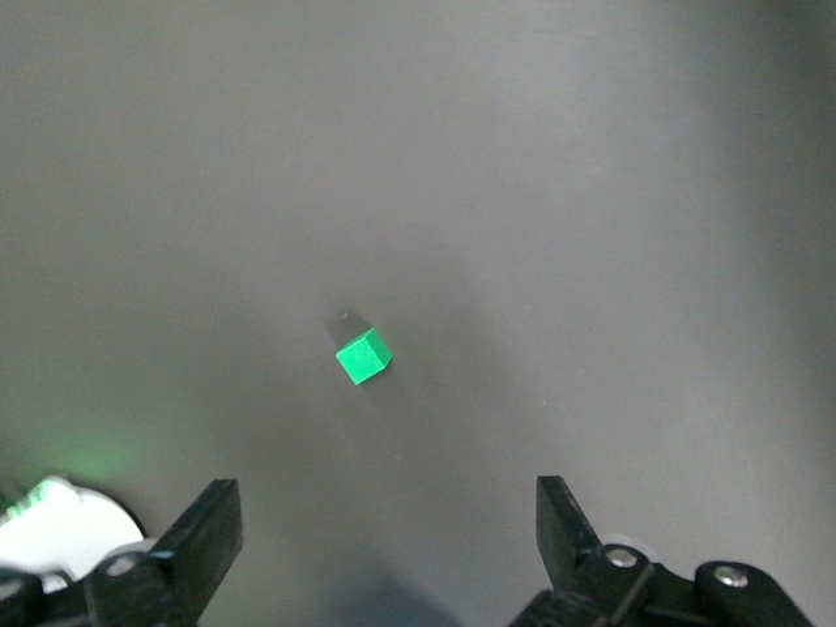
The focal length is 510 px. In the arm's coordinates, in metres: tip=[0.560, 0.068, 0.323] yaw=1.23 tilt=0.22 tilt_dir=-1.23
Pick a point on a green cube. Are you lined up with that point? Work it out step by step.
Green cube: at (367, 353)
Where the gripper would land: (470, 305)
Offset right in the image ≈ -0.093 m
Offset up in the image ≈ -0.039 m
Image right, in the arm's axes = (cos(yaw), sin(yaw)) = (cos(1.23), sin(1.23)) = (0.334, 0.942)
Image up, in the arm's axes = (-sin(yaw), cos(yaw)) = (-0.942, 0.334)
Move = offset right * image right + offset up * image up = -0.093 * (0.334, 0.942) + (-0.039) * (-0.942, 0.334) = (0.006, -0.101) m
Target = tip + move = (0.560, 0.068) + (0.006, -0.101) = (0.566, -0.033) m
Distance to move = sqrt(0.006^2 + (-0.101)^2) = 0.101 m
Lined up (within 0.02 m)? 0.101 >= 0.02, so no
